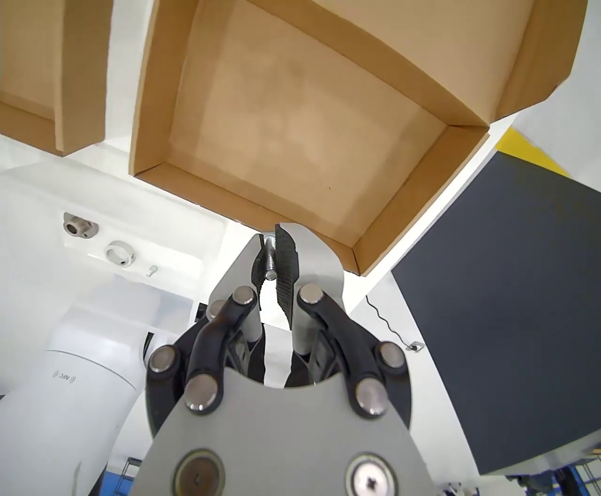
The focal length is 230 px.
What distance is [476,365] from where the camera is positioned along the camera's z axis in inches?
26.33

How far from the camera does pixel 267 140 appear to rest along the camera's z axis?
28.1 cm

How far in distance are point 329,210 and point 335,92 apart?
0.146 meters

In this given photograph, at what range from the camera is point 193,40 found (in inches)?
9.01

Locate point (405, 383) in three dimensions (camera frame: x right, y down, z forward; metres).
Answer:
(0.033, 0.041, 0.063)

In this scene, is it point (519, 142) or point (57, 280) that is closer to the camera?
point (57, 280)

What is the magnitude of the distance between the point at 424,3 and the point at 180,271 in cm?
47.6

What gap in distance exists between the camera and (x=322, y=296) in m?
0.085

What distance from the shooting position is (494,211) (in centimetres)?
83.4

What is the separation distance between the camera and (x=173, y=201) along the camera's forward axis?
33.7cm

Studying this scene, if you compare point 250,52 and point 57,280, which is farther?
point 57,280

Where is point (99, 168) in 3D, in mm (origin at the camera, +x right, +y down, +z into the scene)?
(-273, -104, 313)

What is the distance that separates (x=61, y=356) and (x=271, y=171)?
50.3cm

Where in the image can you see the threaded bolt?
(269, 263)

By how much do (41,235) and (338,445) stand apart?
0.568 metres

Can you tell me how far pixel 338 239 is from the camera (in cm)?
35.1

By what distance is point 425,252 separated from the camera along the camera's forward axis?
1.093m
